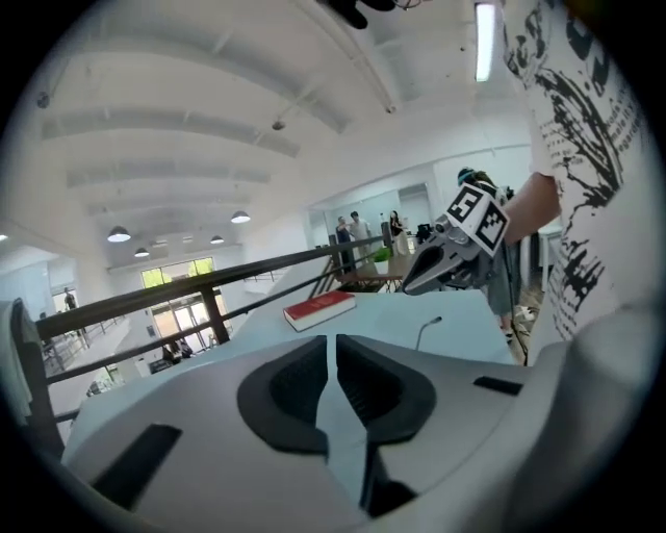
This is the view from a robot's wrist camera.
**Question:** Camera-to-spot at pixel (361, 242) range in feet? Leave out the unit.
**Answer:** 6.6

**Question:** Say which is more distant from the camera: the spot at pixel (314, 149) or the spot at pixel (279, 235).
**Answer:** spot at pixel (279, 235)

**Question:** Verify: the spot at pixel (377, 222) has smaller depth from the camera than the spot at pixel (441, 138). Answer yes or no.
**Answer:** no

**Question:** The spot at pixel (377, 222) is how far from the spot at pixel (193, 189) in feet? Leave out the unit.
**Answer:** 19.8

**Question:** How far off is the spot at pixel (352, 170) from whoever took this picture in feet? Leave out the unit.
**Answer:** 11.1

**Question:** How far does the camera sit from the spot at pixel (193, 189) in feet? Leave out the unit.
**Answer:** 11.5

